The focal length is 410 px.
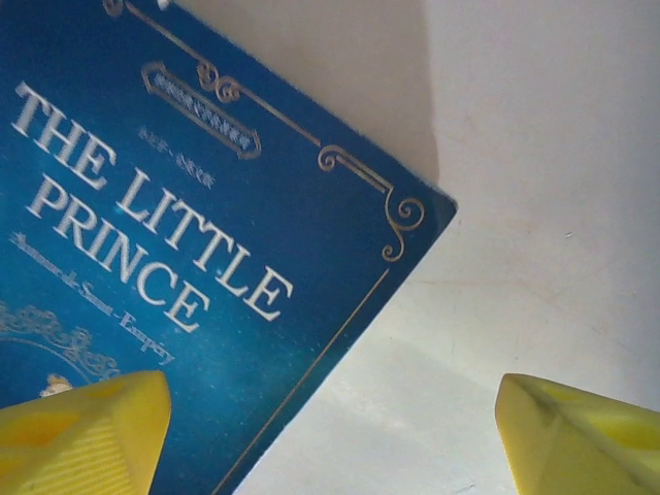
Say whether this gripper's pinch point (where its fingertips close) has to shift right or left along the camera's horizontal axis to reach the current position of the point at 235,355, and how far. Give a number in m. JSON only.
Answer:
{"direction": "left", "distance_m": 0.029}

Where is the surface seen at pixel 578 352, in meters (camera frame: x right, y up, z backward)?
(0.077, -0.033, -0.123)

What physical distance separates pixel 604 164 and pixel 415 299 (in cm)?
6.6

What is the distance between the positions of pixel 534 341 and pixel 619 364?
27mm

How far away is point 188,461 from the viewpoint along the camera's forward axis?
0.421 feet

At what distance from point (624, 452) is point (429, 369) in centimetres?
7.0

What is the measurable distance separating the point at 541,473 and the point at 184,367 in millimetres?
97

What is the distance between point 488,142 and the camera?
114 mm

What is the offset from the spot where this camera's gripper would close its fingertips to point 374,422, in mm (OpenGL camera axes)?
(14, -24, -40)

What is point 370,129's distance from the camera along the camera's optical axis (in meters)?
0.117

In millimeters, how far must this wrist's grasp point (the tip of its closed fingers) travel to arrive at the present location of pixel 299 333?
26

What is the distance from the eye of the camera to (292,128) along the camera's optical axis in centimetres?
10.7

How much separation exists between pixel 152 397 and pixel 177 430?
48 mm

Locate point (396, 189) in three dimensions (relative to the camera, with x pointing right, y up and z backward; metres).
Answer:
(0.018, 0.015, -0.105)

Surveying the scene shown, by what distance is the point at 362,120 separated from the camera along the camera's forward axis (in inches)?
4.58

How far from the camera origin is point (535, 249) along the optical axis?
11.9 centimetres

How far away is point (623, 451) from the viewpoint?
61 millimetres

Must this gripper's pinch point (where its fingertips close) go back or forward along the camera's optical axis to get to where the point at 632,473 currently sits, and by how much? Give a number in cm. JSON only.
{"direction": "back", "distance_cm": 3.9}

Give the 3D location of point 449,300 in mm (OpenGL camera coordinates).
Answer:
(38, -17, -124)

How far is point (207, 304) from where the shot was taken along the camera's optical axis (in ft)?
0.390

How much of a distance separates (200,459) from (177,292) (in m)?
0.055

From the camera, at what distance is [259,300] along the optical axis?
11.7 centimetres
